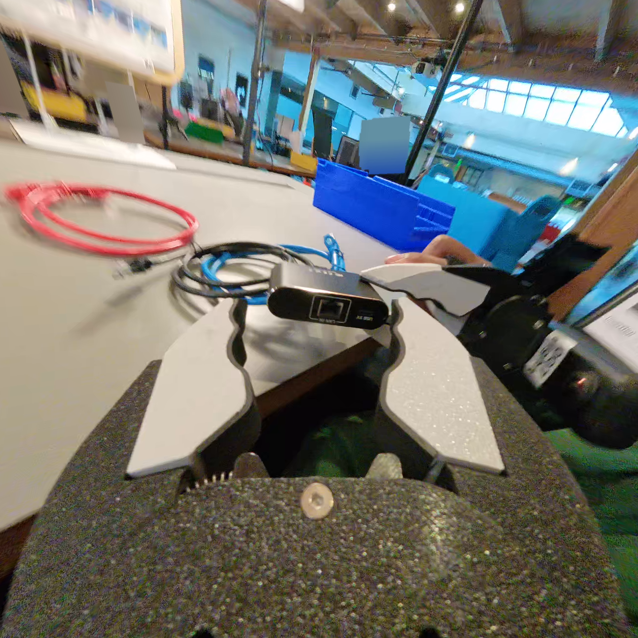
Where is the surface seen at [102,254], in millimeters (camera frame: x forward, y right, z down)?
(232, -188, -56)

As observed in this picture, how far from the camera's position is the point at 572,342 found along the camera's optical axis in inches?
7.07

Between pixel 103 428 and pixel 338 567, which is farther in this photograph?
pixel 103 428

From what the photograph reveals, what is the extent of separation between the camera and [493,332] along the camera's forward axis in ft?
0.672

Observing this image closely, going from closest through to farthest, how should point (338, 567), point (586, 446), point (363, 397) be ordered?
point (338, 567), point (586, 446), point (363, 397)

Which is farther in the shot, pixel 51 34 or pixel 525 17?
pixel 525 17

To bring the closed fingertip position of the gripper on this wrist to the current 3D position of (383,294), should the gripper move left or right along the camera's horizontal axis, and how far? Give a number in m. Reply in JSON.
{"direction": "right", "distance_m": 0.079}

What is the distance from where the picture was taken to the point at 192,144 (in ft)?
5.756

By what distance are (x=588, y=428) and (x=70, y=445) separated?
25.2 centimetres

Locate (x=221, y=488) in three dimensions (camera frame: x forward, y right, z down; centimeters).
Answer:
(5.1, -1.9, 3.2)

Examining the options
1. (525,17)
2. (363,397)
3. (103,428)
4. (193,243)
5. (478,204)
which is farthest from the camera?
(525,17)

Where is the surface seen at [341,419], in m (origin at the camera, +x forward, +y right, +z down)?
(0.272, 0.023, 0.102)

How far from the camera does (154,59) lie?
0.536m

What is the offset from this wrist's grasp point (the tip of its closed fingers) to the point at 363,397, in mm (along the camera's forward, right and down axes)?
(224, 61, 118)

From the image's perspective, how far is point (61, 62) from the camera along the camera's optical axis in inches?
56.31

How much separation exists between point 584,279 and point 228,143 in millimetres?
2786

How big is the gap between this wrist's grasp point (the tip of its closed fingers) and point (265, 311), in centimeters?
10.3

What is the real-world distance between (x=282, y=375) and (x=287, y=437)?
133 millimetres

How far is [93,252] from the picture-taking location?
23.1cm

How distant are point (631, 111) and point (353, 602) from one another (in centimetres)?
718.3

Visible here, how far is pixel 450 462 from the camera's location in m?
0.060

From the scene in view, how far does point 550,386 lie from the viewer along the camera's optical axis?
181 millimetres

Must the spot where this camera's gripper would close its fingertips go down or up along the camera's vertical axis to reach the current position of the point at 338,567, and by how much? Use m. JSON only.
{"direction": "down", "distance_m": 0.049}

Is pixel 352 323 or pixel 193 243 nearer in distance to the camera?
pixel 352 323

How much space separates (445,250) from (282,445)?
240 mm

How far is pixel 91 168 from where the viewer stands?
414 mm

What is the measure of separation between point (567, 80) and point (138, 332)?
689.3 centimetres
